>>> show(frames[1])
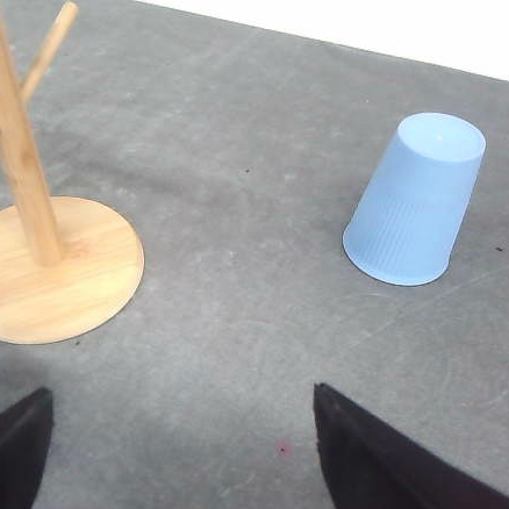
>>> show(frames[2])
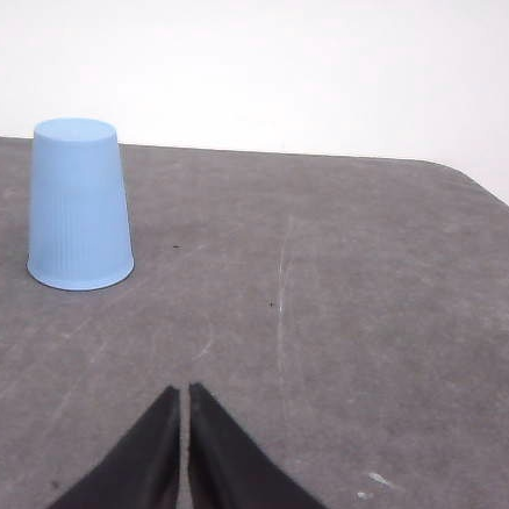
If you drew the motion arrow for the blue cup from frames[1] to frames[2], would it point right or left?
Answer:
left
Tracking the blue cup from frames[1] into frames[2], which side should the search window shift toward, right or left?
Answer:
left
